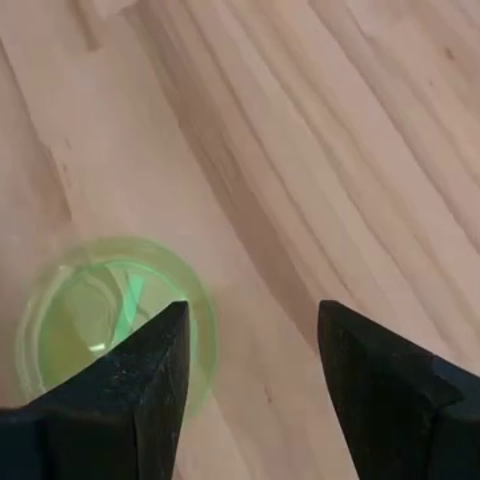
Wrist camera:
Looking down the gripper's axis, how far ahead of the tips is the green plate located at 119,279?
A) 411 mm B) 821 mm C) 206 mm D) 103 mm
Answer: C
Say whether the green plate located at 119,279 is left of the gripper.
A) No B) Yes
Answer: B
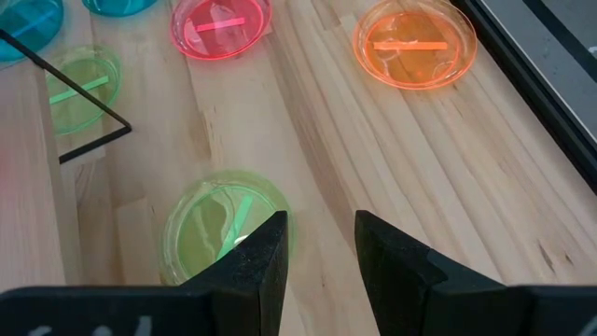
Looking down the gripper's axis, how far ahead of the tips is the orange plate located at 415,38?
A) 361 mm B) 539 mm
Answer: A
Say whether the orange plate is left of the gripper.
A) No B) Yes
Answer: A
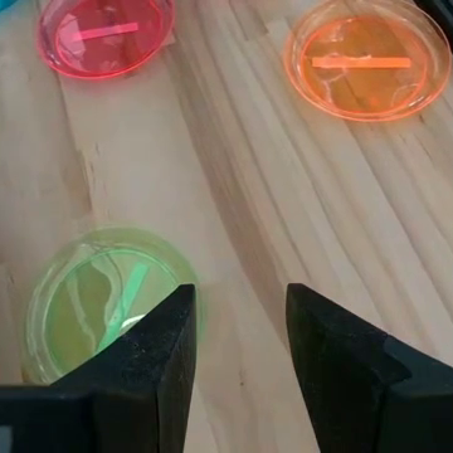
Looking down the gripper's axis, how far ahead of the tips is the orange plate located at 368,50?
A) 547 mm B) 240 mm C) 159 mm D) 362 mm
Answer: D
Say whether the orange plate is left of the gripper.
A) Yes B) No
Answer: B
